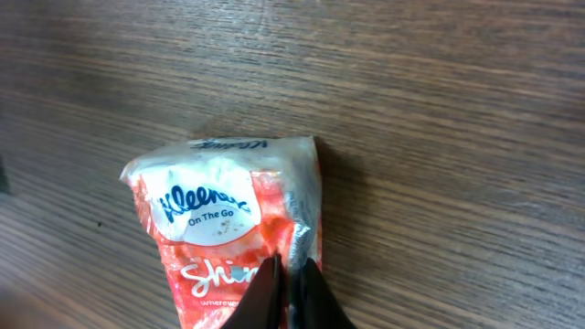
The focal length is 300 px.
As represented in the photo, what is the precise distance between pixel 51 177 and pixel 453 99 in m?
0.185

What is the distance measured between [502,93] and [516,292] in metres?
0.056

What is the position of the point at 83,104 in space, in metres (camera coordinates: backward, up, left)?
(-0.123, 0.025, 0.087)

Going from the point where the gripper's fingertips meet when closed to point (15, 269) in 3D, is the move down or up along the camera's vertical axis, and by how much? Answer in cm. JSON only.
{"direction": "down", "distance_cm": 4.3}

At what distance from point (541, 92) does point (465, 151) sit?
0.063 feet

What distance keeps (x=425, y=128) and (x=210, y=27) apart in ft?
0.223

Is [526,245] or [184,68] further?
[184,68]

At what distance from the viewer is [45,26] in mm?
116

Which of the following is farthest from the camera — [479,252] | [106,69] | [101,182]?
[101,182]

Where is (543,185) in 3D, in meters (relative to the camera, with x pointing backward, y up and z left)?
(-0.070, -0.005, -0.061)

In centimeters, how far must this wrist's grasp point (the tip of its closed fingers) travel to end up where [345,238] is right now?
2.1

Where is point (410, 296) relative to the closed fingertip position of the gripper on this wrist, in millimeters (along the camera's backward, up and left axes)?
(0, -8, -39)

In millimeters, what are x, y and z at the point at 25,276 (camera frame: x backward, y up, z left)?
(-215, -83, 194)

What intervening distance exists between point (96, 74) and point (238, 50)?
65 millimetres

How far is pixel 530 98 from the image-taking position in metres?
0.065

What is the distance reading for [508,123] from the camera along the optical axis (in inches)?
2.69

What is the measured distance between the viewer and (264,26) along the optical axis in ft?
0.270

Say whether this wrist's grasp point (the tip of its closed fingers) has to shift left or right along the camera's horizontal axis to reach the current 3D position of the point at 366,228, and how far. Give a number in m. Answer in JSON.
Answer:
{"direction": "right", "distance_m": 0.024}

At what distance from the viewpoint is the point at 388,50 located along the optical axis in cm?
7.2

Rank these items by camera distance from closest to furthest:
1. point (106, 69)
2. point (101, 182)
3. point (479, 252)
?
1. point (479, 252)
2. point (106, 69)
3. point (101, 182)

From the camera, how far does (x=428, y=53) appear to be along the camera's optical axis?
70mm

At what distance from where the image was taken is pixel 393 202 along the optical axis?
86 mm

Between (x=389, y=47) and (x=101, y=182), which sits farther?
(x=101, y=182)

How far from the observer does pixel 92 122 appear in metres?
0.125

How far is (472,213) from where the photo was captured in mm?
78

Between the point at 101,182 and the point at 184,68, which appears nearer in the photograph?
the point at 184,68

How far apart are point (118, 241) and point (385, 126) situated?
5.60 inches
